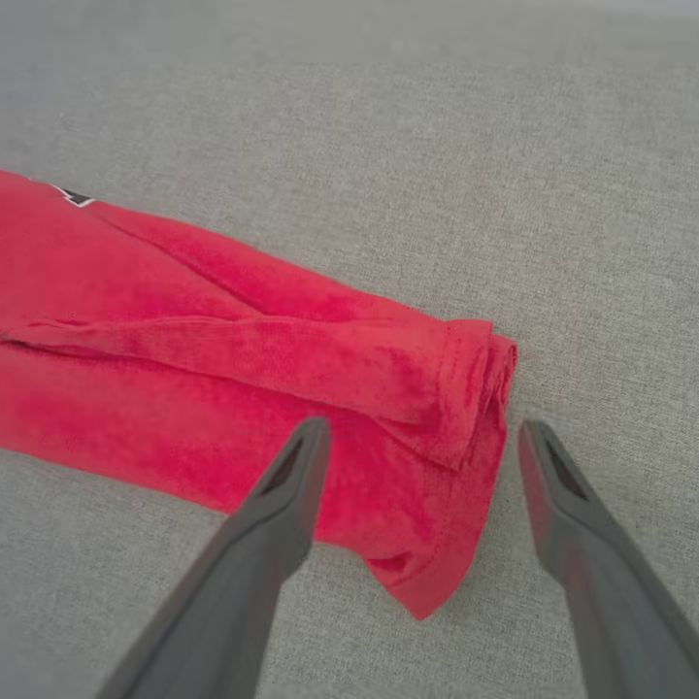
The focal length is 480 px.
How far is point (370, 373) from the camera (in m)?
0.174
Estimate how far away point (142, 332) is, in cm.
20.1
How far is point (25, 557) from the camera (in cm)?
21.0
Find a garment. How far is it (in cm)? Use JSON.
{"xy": [185, 341], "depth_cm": 19.6}
